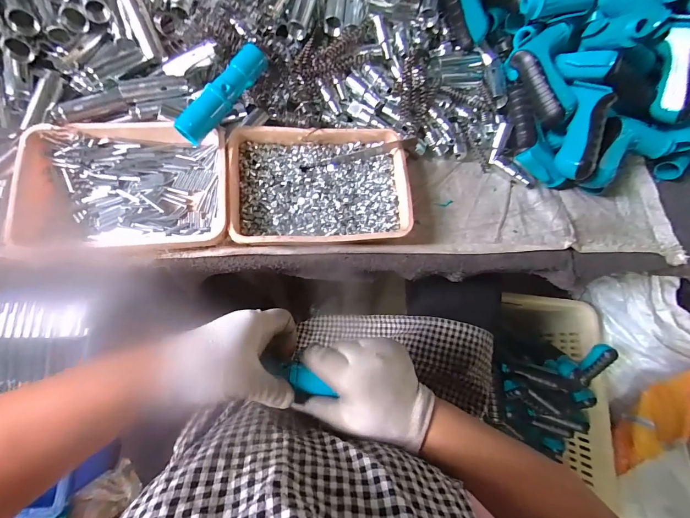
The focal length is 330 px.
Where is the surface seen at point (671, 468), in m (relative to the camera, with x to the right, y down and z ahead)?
(0.593, 0.381, 0.594)

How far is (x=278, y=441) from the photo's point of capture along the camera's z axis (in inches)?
10.01

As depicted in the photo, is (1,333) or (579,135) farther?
(1,333)

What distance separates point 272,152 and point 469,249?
0.884 ft

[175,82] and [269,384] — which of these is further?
[175,82]

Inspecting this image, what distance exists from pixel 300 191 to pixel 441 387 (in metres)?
0.352

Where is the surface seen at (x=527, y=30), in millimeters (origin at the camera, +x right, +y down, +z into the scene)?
(243, -304, 434)

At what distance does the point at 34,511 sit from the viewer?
1.393 feet

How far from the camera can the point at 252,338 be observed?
283mm

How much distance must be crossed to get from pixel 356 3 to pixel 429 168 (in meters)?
0.230

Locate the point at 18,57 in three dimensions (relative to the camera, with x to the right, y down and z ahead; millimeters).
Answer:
(-347, -214, 348)

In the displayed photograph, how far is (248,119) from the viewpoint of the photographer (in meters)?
0.401

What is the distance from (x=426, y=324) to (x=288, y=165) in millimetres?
324

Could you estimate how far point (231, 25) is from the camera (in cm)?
40.4

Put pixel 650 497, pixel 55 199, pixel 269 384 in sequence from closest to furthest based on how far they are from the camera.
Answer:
pixel 269 384 → pixel 55 199 → pixel 650 497

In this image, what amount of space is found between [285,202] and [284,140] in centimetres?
7.4

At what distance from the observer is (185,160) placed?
379 millimetres

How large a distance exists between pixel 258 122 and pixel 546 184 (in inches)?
15.36

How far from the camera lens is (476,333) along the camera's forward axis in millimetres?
502

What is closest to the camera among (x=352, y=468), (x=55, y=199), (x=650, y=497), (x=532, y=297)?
(x=352, y=468)

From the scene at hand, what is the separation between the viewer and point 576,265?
0.438 metres

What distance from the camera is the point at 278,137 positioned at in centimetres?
37.9

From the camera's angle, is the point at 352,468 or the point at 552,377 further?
the point at 552,377
